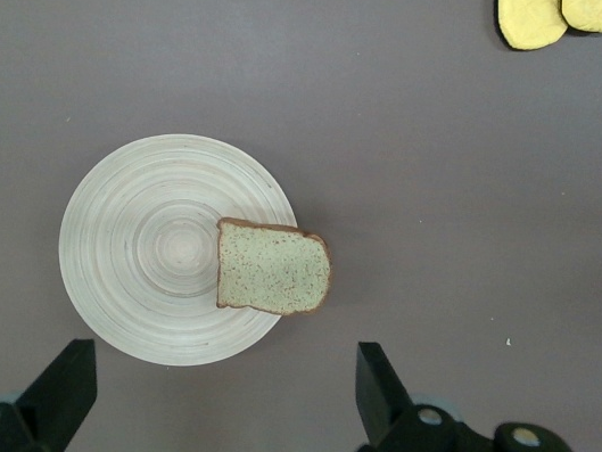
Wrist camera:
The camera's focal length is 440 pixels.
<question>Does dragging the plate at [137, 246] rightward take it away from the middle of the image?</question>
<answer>No</answer>
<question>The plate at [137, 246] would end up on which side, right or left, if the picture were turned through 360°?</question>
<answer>Left</answer>
